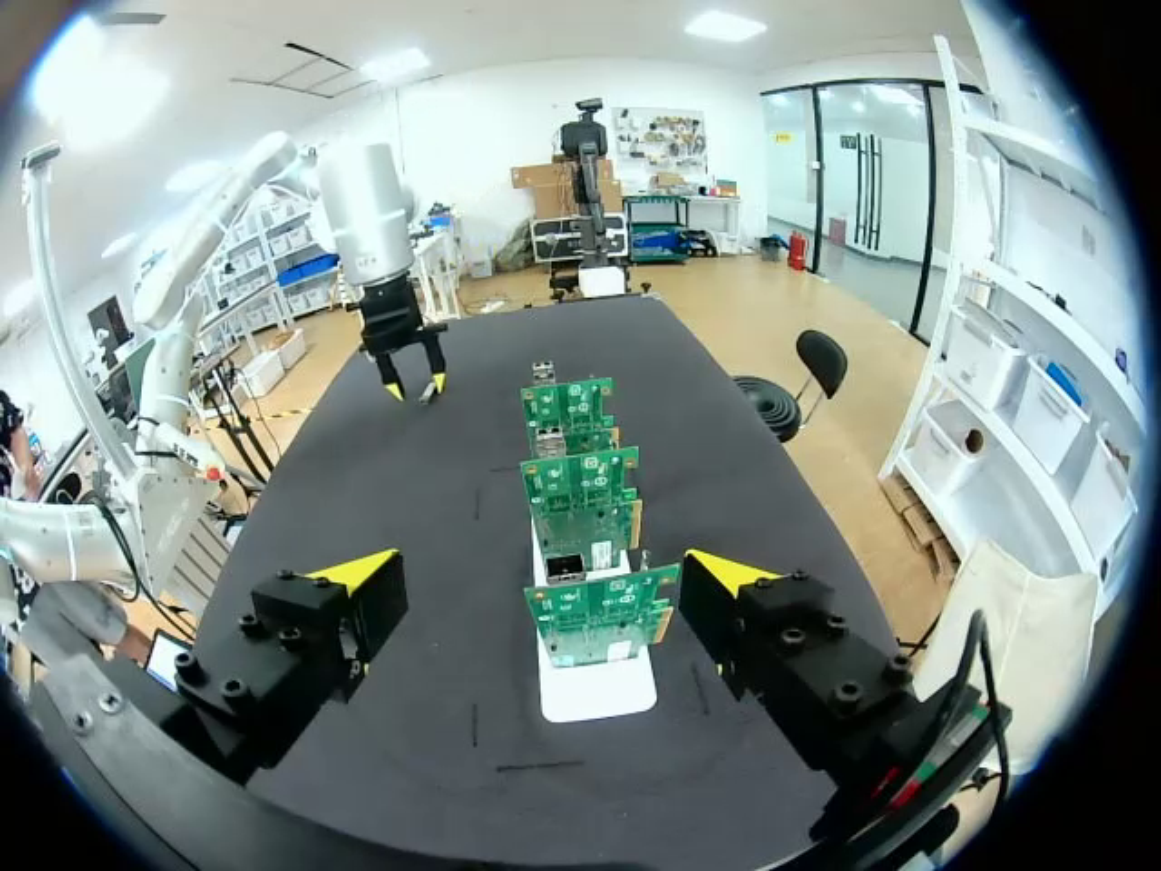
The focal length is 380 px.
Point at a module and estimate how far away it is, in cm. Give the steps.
Pixel: (586, 516)
Edges: (535, 522), (641, 507)
Apparent span = √((641 − 535)² + (522 − 507)²) = 107 px
Physical span ≈ 6.7 cm
Distance from the camera = focal length × physical span ÷ apparent span = 380 × 6.7 ÷ 107 = 23.8 cm
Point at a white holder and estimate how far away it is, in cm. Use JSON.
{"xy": [577, 694], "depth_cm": 21.6}
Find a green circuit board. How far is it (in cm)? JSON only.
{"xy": [590, 621], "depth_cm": 16.8}
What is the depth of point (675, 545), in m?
0.315
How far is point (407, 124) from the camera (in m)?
2.677
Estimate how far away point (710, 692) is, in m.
0.204
